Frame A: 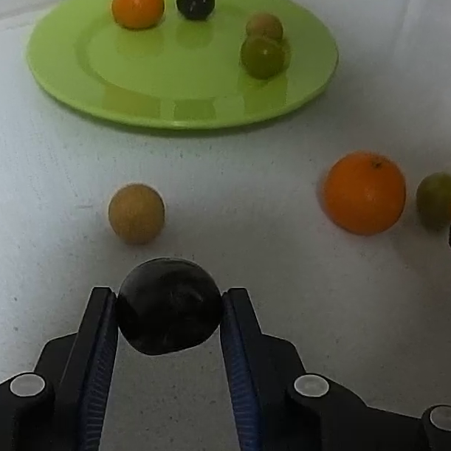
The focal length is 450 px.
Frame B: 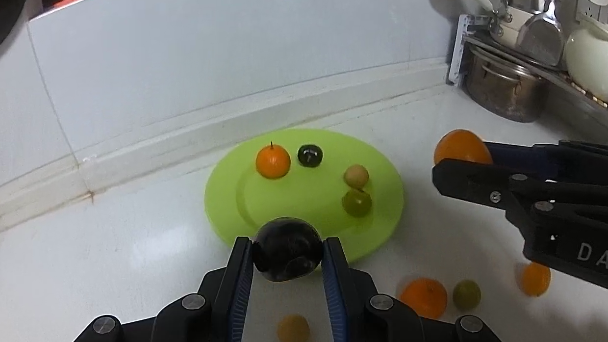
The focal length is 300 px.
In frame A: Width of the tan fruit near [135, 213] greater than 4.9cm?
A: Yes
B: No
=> B
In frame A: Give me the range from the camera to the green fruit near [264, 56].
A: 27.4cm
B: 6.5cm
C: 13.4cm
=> A
